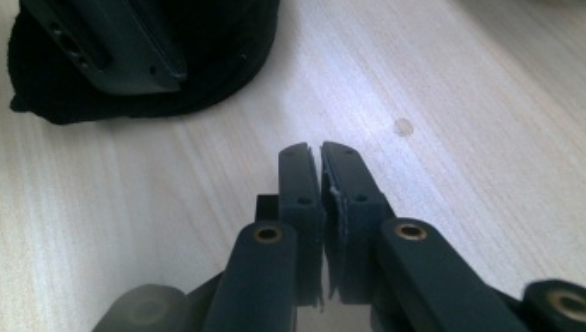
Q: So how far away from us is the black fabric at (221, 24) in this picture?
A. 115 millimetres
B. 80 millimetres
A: A
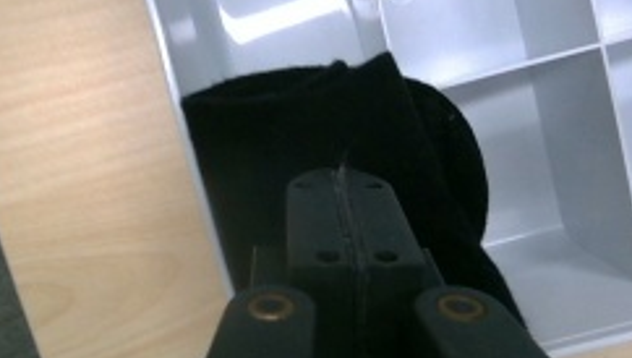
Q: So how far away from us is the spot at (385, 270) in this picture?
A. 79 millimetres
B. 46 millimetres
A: A
